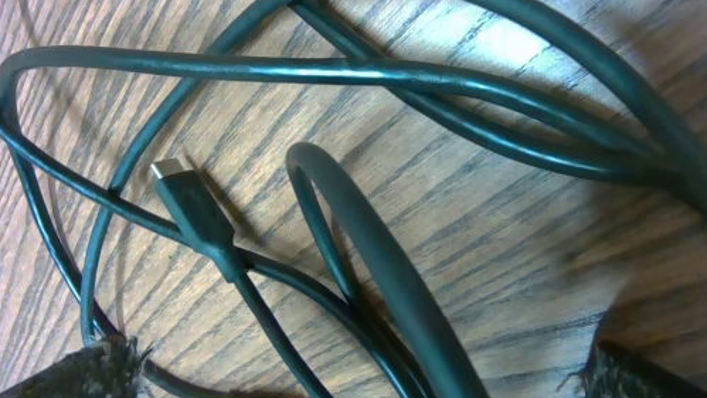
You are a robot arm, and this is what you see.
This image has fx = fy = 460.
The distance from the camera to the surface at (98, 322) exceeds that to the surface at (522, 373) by 8.6 cm.
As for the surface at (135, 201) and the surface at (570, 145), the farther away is the surface at (135, 201).
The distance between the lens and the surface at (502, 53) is 8.6 cm.
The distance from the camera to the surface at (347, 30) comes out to 9.8 cm.
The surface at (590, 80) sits 8.0 cm from the camera.
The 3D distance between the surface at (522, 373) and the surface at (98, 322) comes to 16.7 cm.
